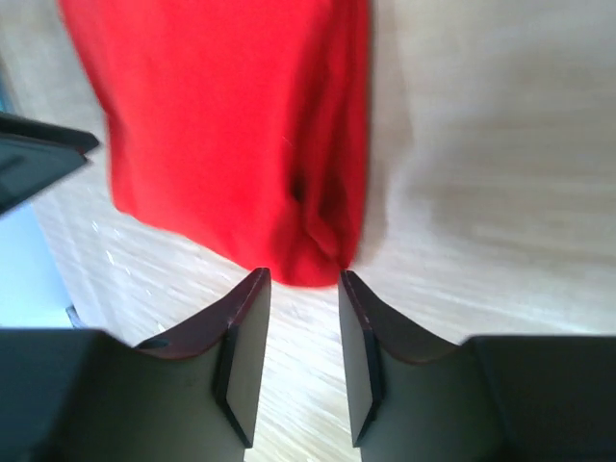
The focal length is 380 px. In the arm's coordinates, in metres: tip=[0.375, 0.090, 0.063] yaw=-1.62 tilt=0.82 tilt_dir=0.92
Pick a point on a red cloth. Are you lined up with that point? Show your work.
Red cloth: pixel (234, 100)
Where the gripper would land if lowered vertically: (371, 235)
Error right in the picture: about -0.063 m
Error up in the picture: about 0.059 m
Picture right, in the arm's axes = (cos(yaw), sin(yaw)) = (cos(-1.62), sin(-1.62)) = (-0.049, -0.999)
Picture up, in the arm's axes = (-sin(yaw), cos(yaw)) = (0.999, -0.049)
Move = error right * picture right + error up * picture up = -0.063 * (-0.049, -0.999) + 0.059 * (0.999, -0.049) = (0.062, 0.060) m
Target = tip + move = (0.375, 0.090) + (0.062, 0.060) = (0.437, 0.150) m
Distance to move = sqrt(0.062^2 + 0.060^2) = 0.086 m
Lined up (within 0.02 m)? 0.086 >= 0.02, so no
